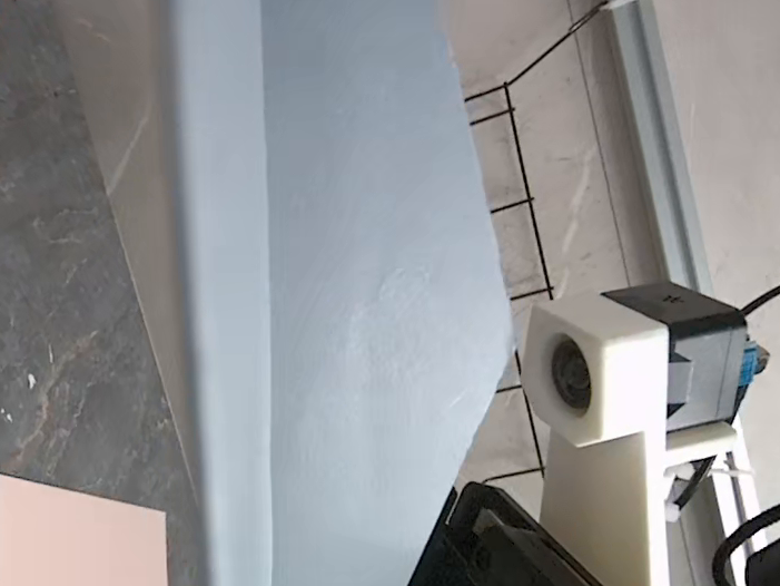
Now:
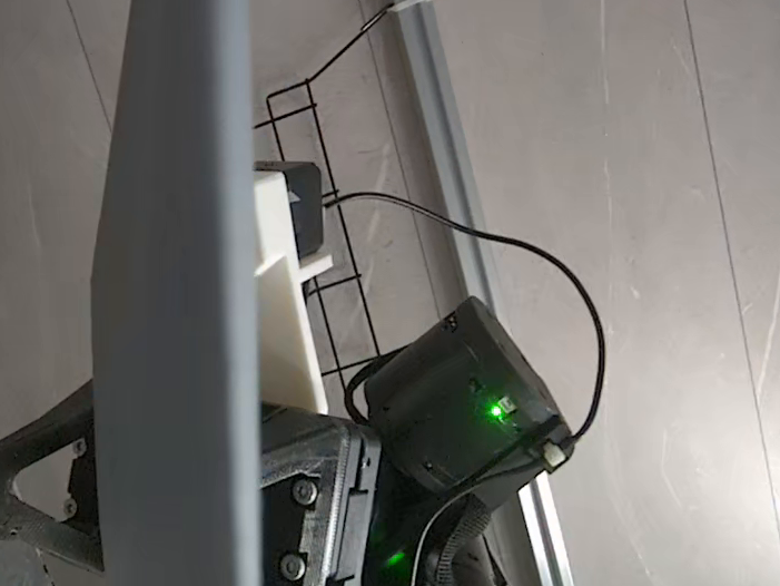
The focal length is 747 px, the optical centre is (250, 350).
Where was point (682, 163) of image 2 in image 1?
out of view
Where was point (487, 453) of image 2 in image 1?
moved
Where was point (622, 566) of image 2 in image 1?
out of view
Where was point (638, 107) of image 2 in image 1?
out of view
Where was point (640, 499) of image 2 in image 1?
out of view
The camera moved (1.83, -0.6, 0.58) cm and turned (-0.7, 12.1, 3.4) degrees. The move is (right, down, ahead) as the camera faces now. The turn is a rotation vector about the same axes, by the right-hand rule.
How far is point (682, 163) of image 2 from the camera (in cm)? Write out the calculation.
Same point in image 1: out of view, so can't triangulate
Depth by eye ~ 64.7 cm
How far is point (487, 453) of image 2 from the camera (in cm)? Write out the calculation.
Same point in image 1: it moved, so can't triangulate
Depth by eye ~ 30.8 cm
